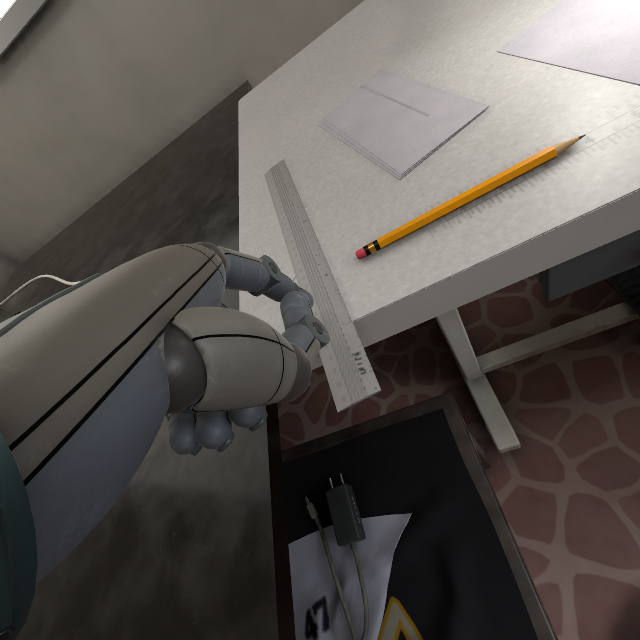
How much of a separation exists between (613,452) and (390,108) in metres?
0.811

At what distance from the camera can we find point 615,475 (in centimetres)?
66.9

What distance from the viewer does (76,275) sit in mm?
728

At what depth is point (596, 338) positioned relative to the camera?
2.615 ft

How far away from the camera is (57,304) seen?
0.069m

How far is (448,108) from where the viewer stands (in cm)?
27.4

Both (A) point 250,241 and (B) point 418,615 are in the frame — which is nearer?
(A) point 250,241

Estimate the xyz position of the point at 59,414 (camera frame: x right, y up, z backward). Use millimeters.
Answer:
(-40, -15, -51)

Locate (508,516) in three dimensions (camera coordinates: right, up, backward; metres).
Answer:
(0.411, -0.429, -0.722)

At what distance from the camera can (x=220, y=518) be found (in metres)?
0.254

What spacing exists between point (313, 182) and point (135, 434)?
0.312 metres

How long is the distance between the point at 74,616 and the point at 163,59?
98.5 cm

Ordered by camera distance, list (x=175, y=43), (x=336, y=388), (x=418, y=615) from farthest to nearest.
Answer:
1. (x=175, y=43)
2. (x=418, y=615)
3. (x=336, y=388)

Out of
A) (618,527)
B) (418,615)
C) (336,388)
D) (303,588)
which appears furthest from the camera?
(618,527)

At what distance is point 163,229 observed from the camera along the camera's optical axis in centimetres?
59.9

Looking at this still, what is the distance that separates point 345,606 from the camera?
423 mm

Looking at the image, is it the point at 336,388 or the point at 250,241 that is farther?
the point at 250,241

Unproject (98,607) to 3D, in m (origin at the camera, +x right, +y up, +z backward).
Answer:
(-0.182, -0.236, -0.271)

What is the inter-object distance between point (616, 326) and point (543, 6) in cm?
77.8

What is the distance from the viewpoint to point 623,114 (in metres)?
0.194

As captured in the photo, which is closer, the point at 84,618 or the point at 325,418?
the point at 84,618

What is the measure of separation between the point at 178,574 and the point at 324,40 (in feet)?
2.249

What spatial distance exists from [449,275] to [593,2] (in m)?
0.254
